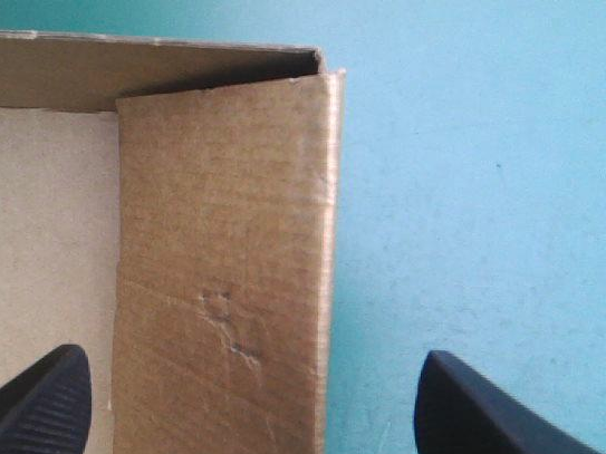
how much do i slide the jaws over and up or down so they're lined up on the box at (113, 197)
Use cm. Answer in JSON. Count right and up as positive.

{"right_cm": -6.2, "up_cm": 0.4}

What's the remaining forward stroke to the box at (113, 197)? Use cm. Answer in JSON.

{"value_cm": 13.6}

